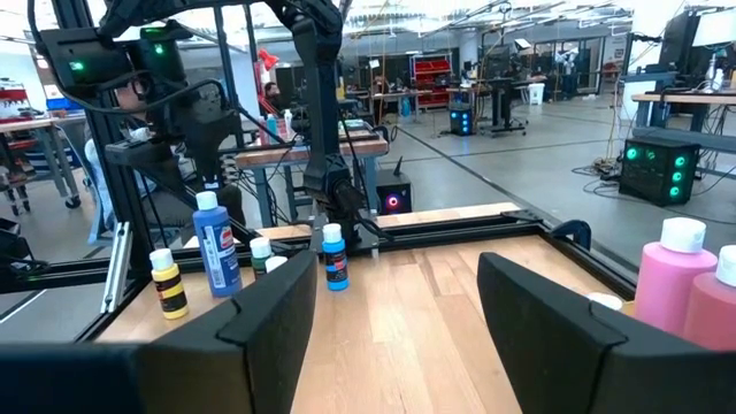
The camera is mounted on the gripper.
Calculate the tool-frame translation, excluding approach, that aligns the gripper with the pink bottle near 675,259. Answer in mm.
245 right; 95 down
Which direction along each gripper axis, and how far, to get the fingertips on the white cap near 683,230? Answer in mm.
252 right; 73 down; 184 forward
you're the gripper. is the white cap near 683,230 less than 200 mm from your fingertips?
No.
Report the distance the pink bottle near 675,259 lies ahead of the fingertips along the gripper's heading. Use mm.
176
